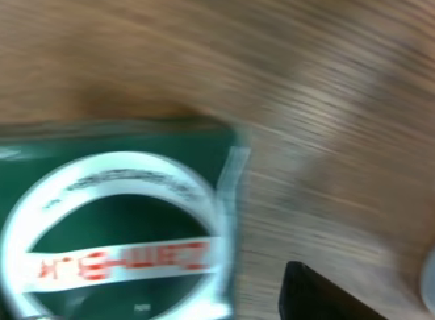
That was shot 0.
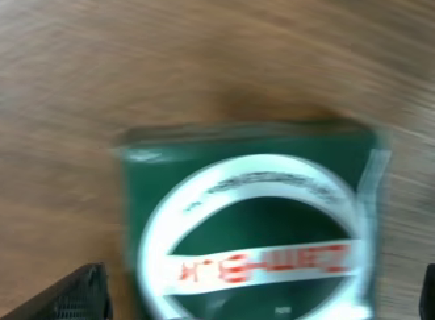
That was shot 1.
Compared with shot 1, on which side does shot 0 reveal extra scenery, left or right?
right
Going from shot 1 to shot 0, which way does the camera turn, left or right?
right
